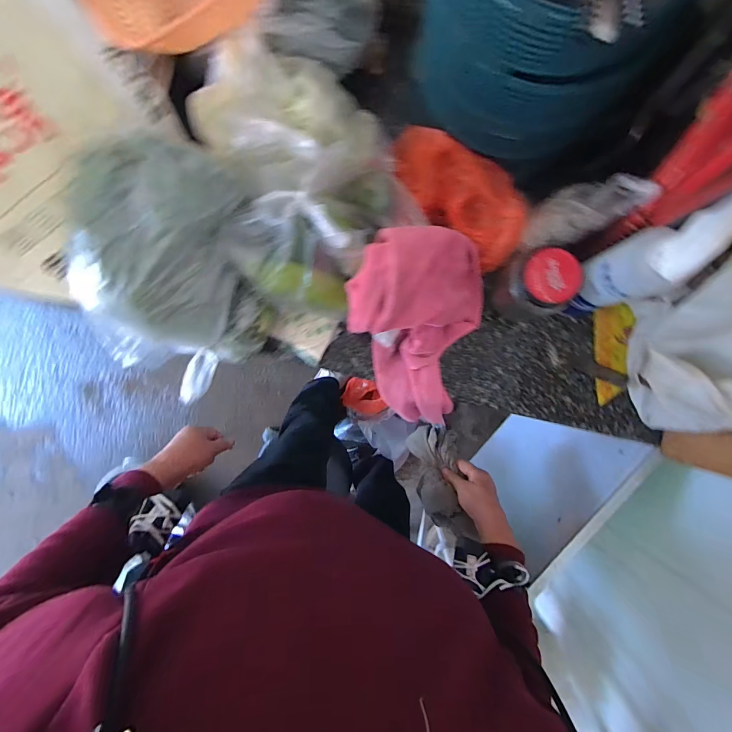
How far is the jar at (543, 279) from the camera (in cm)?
46.5
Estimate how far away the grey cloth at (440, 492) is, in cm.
61.6
